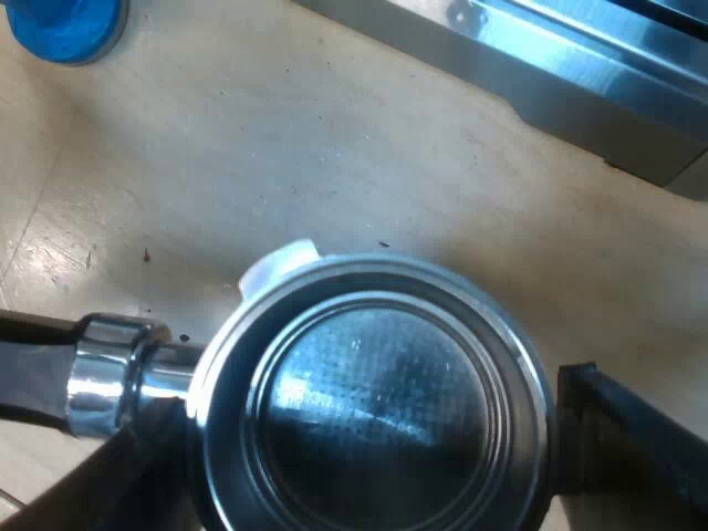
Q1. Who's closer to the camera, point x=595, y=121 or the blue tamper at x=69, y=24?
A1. point x=595, y=121

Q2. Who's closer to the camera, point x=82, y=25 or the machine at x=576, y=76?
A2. the machine at x=576, y=76

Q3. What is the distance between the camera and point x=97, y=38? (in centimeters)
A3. around 28.5 centimeters

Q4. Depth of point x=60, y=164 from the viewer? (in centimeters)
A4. around 29.9 centimeters

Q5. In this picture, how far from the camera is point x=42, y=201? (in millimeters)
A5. around 300 millimeters

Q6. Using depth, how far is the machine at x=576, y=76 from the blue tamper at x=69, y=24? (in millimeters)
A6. around 203 millimeters

